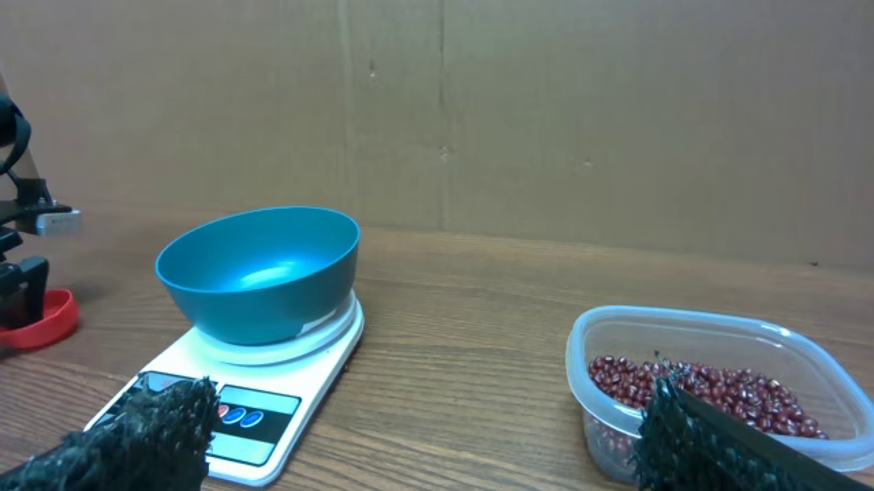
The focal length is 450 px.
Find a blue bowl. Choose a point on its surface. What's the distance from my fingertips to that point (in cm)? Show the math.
Where the fingertips would meet: at (432, 406), depth ≈ 9.5 cm
Blue bowl: at (256, 273), depth ≈ 45.0 cm
Ahead = object depth − fingertip depth = 45.0 − 9.5 = 35.5 cm
Right of the fingertips ≈ -18.0 cm
Down from the fingertips ≈ -0.4 cm
Distance = √(ahead² + right² + down²) = √(35.5² + (-18.0)² + (-0.4)²) = 39.8 cm
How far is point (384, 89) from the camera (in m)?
0.602
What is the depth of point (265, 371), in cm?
34.8
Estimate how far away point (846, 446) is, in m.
0.213
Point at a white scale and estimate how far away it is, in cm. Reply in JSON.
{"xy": [275, 379], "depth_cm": 34.1}
